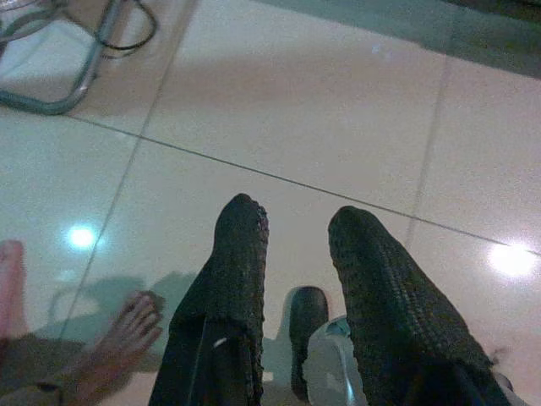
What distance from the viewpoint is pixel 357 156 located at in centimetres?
68.3

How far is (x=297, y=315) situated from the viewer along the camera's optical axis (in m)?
0.613

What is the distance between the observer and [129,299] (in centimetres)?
62.7

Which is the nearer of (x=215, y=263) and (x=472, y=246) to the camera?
(x=215, y=263)

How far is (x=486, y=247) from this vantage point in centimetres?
64.7

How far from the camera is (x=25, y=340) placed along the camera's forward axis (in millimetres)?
638

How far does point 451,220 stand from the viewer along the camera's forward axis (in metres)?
0.657

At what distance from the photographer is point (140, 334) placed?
23.48 inches

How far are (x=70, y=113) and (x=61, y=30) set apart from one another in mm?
195

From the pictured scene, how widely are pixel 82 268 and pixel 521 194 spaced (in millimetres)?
863

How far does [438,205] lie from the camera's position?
2.173 ft

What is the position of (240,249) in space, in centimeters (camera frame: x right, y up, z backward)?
(-0.7, -0.9, -7.4)

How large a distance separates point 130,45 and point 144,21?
0.063 metres

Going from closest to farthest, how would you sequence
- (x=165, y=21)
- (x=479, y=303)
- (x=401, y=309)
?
(x=401, y=309) → (x=479, y=303) → (x=165, y=21)

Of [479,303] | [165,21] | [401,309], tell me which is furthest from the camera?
[165,21]

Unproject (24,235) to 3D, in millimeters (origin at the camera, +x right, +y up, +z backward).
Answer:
(-486, -59, -666)

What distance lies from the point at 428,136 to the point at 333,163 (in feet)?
0.660

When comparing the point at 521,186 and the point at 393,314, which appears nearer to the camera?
the point at 393,314

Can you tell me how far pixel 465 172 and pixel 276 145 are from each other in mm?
377

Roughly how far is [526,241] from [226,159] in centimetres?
59.9

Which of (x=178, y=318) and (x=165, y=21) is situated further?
(x=165, y=21)

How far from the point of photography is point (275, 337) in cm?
62.3

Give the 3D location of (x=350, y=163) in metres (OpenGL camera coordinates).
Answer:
(0.155, 0.082, -0.680)
